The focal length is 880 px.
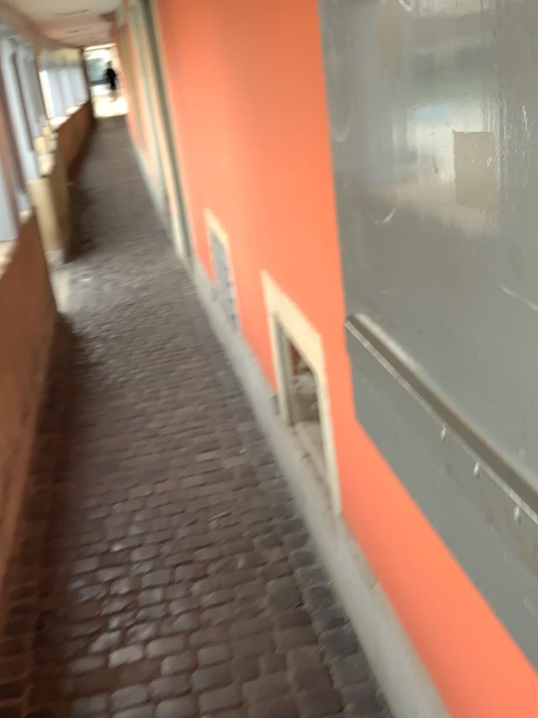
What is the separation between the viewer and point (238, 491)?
10.4ft

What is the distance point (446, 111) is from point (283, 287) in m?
1.81

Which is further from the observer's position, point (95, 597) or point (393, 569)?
point (95, 597)

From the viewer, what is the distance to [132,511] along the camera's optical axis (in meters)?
3.14

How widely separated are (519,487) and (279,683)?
1485mm

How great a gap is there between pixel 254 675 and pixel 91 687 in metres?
0.43

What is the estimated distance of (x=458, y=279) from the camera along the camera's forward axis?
3.16 ft

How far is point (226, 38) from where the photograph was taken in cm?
292

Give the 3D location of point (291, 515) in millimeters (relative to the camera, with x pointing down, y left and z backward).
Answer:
(530, -76, -2943)

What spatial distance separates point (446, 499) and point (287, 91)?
4.31ft

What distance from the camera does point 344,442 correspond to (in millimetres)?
2200

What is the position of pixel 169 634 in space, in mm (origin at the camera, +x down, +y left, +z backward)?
(769, 279, -2417)

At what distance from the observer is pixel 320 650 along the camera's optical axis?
2263mm

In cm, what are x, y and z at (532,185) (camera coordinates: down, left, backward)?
(-15, -22, -75)

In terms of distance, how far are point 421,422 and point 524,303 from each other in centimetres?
34

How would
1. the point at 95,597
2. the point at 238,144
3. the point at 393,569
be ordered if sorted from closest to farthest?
the point at 393,569
the point at 95,597
the point at 238,144

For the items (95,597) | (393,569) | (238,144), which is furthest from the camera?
(238,144)

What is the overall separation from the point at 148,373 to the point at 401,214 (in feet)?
11.5

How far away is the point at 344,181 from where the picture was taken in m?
1.52

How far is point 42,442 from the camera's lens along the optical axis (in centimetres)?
381

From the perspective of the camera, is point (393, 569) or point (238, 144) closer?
point (393, 569)

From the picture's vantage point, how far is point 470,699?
1511 mm

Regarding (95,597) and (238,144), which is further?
(238,144)
